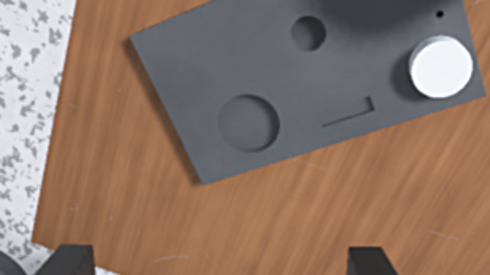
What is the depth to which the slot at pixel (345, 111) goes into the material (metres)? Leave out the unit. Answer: 0.004
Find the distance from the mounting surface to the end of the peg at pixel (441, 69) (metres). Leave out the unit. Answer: 0.013
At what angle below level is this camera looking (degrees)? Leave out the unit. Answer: 66
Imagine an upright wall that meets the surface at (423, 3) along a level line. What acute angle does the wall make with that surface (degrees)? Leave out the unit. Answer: 90
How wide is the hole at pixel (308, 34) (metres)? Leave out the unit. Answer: 0.021
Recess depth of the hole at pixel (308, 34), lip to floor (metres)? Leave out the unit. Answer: 0.010
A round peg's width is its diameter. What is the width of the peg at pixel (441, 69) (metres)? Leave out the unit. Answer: 0.032
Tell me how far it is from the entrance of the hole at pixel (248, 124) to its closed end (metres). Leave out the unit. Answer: 0.008
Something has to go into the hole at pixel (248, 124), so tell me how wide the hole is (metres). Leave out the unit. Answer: 0.041
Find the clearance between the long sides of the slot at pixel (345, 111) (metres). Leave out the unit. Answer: 0.010
